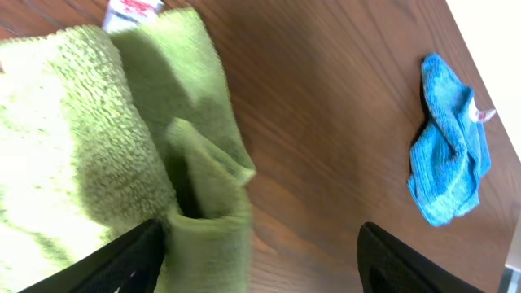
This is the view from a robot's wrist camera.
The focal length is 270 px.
**Which is more near to the fingers, the white tag @ [480, 116] or the blue cloth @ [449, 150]?**
The blue cloth.

